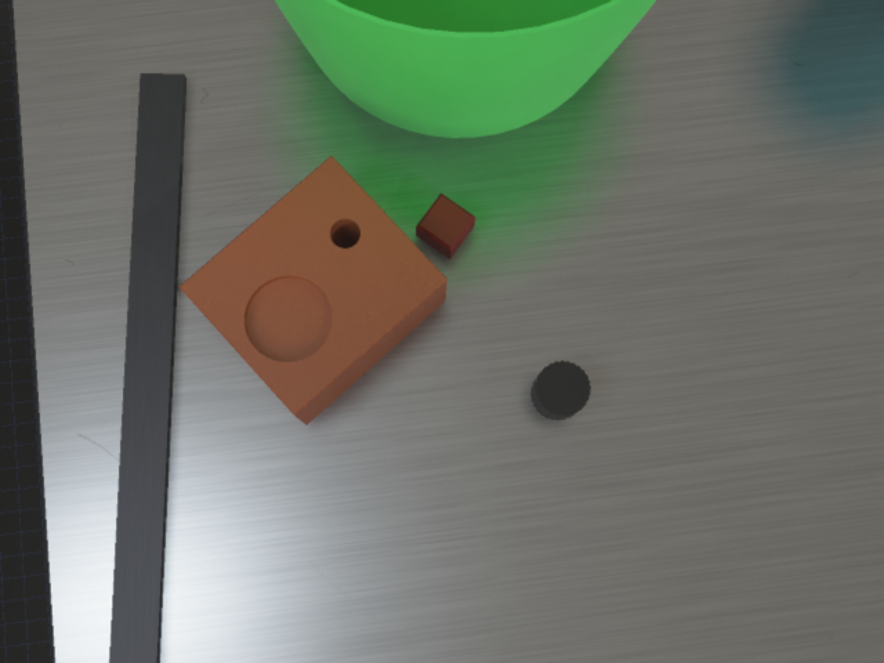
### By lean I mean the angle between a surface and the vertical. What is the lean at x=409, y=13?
Approximately 90 degrees.

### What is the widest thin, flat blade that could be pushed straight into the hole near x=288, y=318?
Approximately 1.3 inches.

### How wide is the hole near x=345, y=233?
Approximately 0.5 inches.

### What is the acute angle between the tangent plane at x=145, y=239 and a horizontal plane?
Approximately 0 degrees.

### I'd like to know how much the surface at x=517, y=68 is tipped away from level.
Approximately 83 degrees.

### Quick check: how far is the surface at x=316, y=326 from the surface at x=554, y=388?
Approximately 3.9 inches.

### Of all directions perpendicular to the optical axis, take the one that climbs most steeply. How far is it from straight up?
Approximately 80 degrees.

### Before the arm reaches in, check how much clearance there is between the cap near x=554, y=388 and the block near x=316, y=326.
Approximately 2.0 inches.

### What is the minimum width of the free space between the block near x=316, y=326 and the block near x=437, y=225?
Approximately 0.4 inches.

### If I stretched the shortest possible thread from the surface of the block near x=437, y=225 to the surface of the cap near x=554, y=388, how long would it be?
Approximately 2.4 inches.

